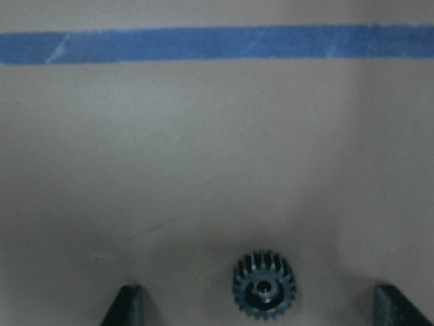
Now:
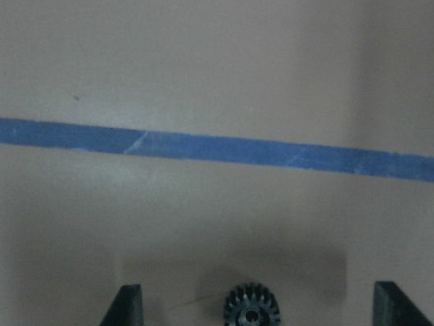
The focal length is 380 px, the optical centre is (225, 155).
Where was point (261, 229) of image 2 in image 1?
[221, 138]
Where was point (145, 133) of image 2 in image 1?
[67, 34]
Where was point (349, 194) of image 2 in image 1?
[322, 84]
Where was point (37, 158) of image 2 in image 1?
out of view
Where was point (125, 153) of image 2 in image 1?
[48, 63]
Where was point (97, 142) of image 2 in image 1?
[13, 52]
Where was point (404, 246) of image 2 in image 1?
[394, 141]
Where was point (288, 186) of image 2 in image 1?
[247, 82]
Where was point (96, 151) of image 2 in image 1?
[14, 65]
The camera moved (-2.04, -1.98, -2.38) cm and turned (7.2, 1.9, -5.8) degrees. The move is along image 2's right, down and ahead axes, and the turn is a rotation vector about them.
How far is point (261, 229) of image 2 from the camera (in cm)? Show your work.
Match in image 1: (221, 138)
Lens distortion: small
Without the rotation = (221, 138) rotated by (-7.2, -1.9, 5.8) degrees = (208, 185)
Parallax in x = 208 − 261 = -53 px
Pixels from centre = 208 − 225 = -17 px
Depth = (focal length × move right − pixels from centre × move ahead) / parallax = (380 × (-2.04) − (-17) × (-2.38)) / (-53) = (-775.2 − 40.46) / (-53) = -815.66 / (-53) = 15.4 cm
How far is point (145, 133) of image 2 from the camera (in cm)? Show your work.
Match in image 1: (67, 34)
Lens distortion: small
Without the rotation = (67, 34) rotated by (-7.2, -1.9, 5.8) degrees = (68, 68)
Parallax in x = 68 − 145 = -77 px
Pixels from centre = 68 − 225 = -157 px
Depth = (focal length × move right − pixels from centre × move ahead) / parallax = (380 × (-2.04) − (-157) × (-2.38)) / (-77) = (-775.2 − 373.66) / (-77) = -1148.86 / (-77) = 14.9 cm
